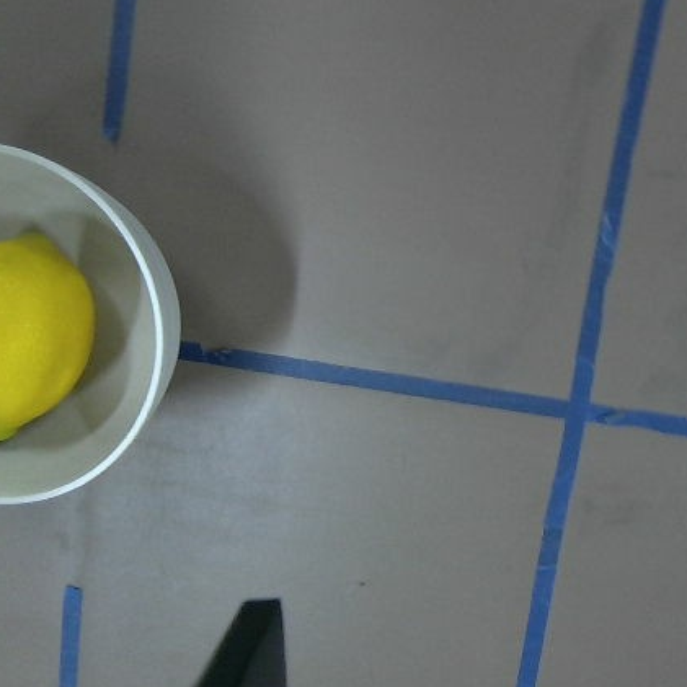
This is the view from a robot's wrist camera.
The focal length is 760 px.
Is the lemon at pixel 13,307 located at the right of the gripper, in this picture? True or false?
false
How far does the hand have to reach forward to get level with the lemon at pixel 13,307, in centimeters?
17.8 centimeters
